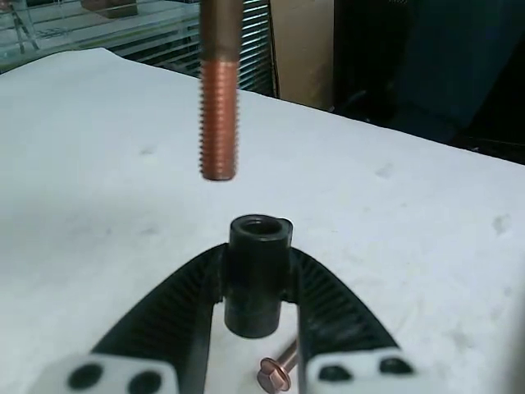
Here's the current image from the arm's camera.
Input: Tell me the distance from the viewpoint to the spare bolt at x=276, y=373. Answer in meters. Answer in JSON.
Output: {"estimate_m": 0.199}
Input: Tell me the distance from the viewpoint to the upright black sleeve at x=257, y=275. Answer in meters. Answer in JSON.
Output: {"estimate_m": 0.118}
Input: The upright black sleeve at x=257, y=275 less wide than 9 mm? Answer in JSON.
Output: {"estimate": false}
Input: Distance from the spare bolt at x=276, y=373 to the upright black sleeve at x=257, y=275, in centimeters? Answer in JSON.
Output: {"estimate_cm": 10.6}
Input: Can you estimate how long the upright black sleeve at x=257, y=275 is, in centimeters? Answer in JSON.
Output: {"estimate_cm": 4.2}
